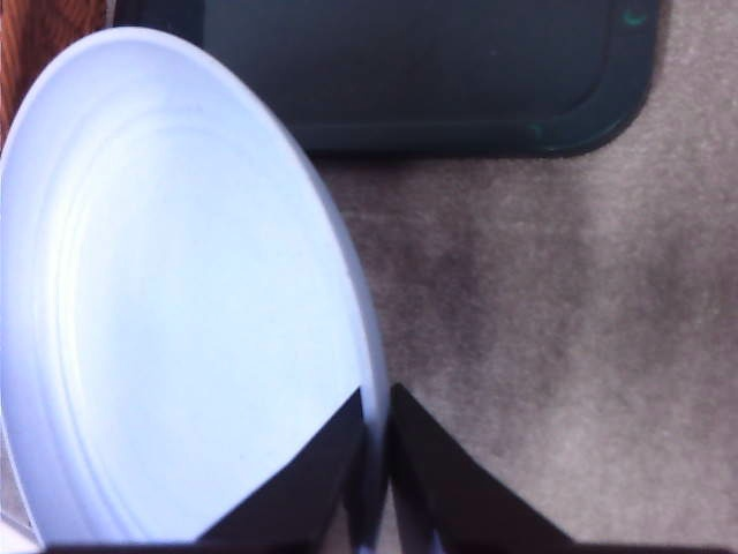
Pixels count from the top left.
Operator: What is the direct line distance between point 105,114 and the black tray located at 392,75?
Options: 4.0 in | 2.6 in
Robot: 4.0 in
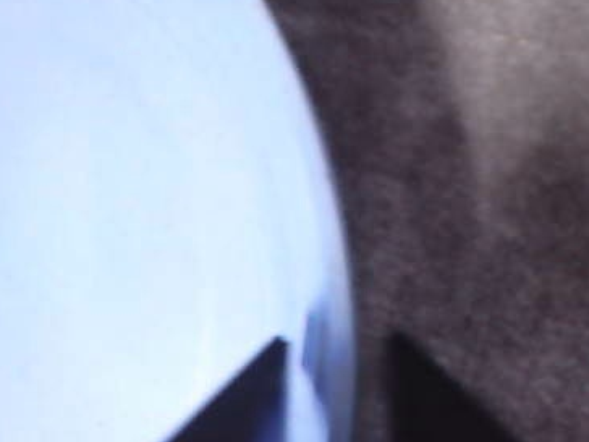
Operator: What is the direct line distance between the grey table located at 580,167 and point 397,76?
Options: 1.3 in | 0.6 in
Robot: 1.3 in
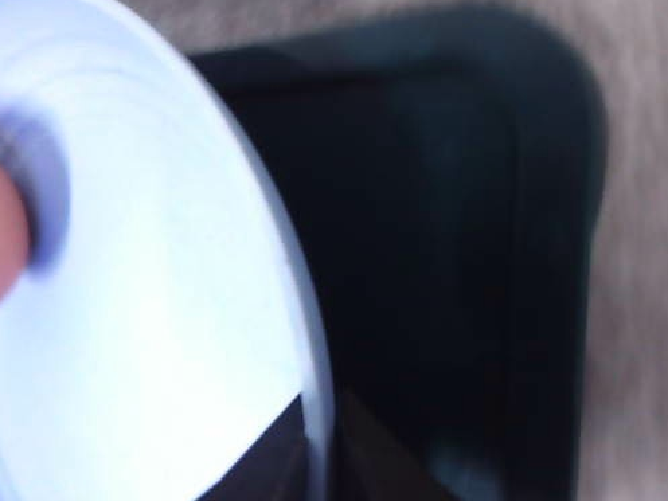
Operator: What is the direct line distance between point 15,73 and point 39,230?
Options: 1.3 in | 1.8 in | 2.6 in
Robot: 1.8 in
